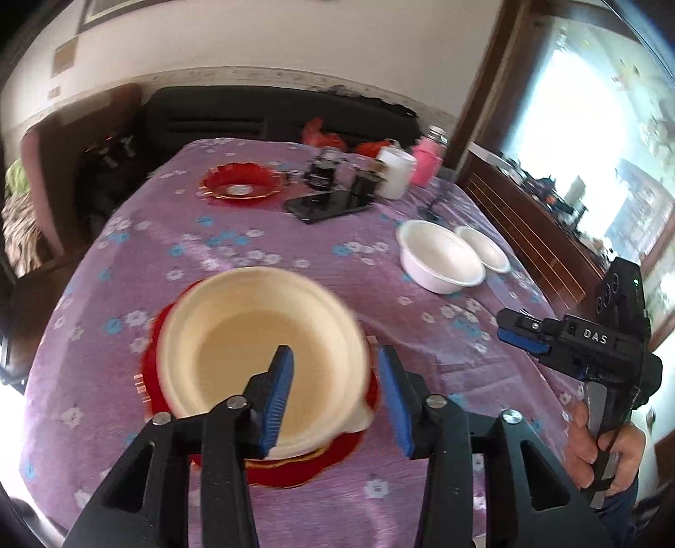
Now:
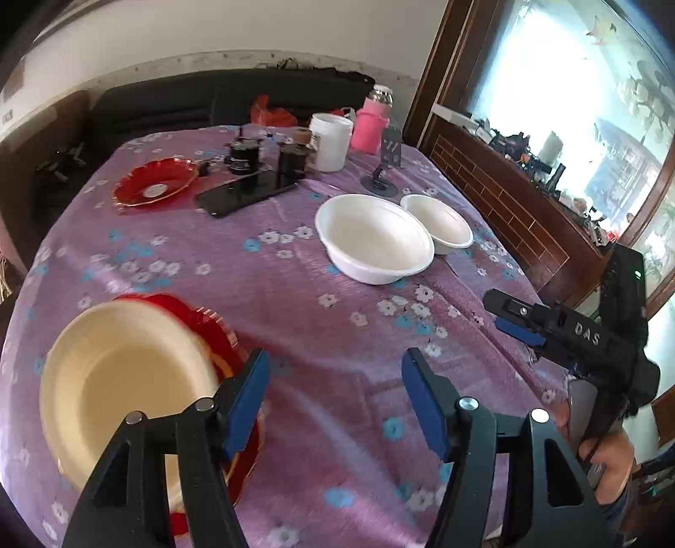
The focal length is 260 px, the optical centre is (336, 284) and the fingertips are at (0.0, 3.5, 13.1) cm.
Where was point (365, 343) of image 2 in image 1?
[434, 336]
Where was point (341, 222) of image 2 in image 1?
[416, 241]
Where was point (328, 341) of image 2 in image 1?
[407, 331]
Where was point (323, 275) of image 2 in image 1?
[399, 281]
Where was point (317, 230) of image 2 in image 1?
[400, 244]
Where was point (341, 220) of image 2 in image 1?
[416, 239]
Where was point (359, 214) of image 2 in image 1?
[427, 236]
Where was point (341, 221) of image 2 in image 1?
[416, 240]
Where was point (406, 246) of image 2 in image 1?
[464, 265]
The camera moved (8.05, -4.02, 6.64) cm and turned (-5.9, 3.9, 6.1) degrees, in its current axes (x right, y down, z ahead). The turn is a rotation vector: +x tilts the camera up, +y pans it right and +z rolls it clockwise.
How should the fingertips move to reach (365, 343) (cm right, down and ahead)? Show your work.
Match in image 1: (434, 336)
Lens distortion: too large to triangulate
Depth by eye ≈ 26.6 cm
Right of the camera ≈ 3.1 cm
Down from the camera ≈ 6.3 cm
From the fingertips = (right, down, depth) - fingertips = (3.1, 6.3, 26.6) - (0.0, 3.5, 13.1) = (3.1, 2.8, 13.5) cm
Would closing now pinch that exact spot? no
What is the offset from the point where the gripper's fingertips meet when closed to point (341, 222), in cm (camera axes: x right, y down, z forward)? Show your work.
Match in image 1: (416, 241)
Lens distortion: too large to triangulate
Depth by eye ≈ 34.1 cm
Right of the camera = (x - centre x) × depth / focal length = (341 - 336) × 34.1 / 260 = 0.7 cm
Down from the camera = (y - centre y) × depth / focal length = (222 - 284) × 34.1 / 260 = -8.1 cm
From the fingertips = (right, down, depth) - fingertips = (0.7, -8.1, 34.1) - (0.0, 3.5, 13.1) = (0.7, -11.6, 21.0) cm
Would closing now pinch that exact spot? no
